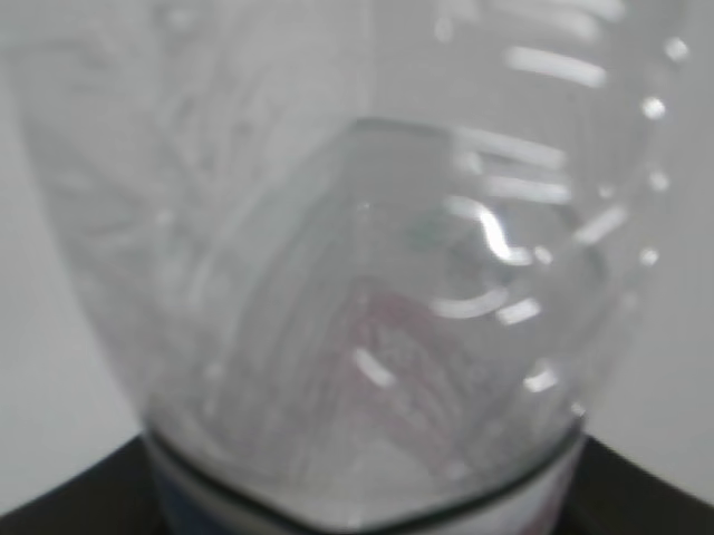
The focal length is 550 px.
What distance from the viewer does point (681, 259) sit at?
1.059ft

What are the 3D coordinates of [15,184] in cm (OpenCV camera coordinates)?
(-18.3, -3.3, 29.3)

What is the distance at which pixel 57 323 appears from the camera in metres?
0.34

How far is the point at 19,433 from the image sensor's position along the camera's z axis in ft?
1.03

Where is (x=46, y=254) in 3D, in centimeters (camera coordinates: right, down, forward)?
(-18.1, 0.4, 32.0)

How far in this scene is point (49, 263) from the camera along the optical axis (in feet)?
1.06

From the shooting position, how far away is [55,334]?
0.33m

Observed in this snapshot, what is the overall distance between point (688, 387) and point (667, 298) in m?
0.05

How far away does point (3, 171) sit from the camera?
0.942ft

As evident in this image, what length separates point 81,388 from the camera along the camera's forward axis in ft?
1.14

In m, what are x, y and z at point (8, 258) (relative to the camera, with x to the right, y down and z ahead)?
(-0.189, 0.006, 0.297)

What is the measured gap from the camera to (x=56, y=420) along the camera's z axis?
0.34 metres

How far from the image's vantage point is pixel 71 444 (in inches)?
13.58
